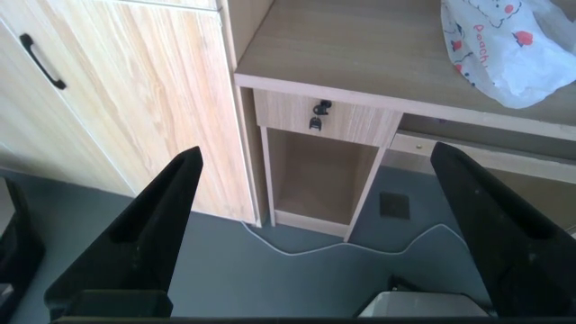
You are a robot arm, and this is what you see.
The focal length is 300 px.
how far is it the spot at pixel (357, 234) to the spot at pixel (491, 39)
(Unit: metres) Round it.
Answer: Close to 0.79 m.
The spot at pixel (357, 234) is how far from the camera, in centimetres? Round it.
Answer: Around 112 cm.
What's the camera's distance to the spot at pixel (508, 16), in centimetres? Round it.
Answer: Maybe 45 cm.
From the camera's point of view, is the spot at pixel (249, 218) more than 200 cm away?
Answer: No
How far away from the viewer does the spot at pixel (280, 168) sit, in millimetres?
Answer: Somewhere near 961 mm.
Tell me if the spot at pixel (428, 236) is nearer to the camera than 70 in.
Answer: Yes
